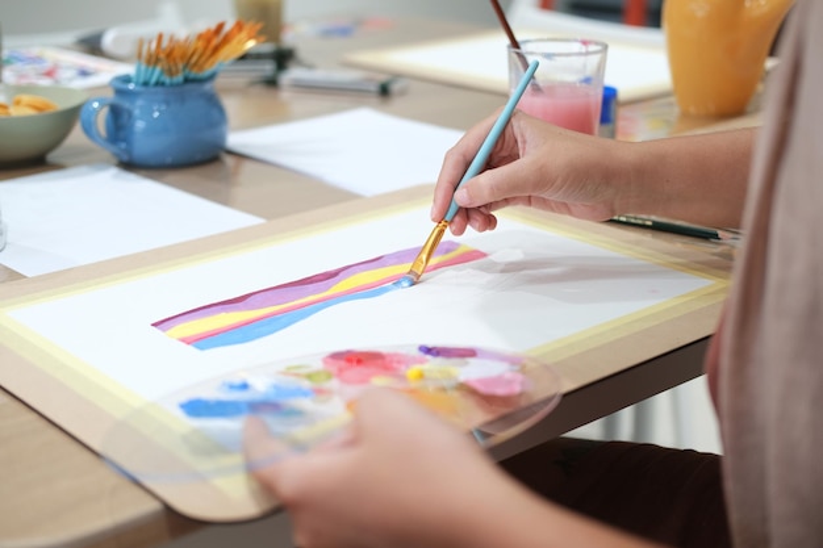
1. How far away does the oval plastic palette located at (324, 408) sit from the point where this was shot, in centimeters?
98.8 centimeters
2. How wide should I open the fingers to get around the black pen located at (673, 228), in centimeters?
0.8 centimeters
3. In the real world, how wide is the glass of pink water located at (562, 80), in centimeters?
8.5 centimeters
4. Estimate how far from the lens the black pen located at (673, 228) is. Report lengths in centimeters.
126.1 centimeters
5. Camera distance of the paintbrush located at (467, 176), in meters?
1.229 meters
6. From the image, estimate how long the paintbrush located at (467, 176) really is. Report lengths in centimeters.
18.3 centimeters
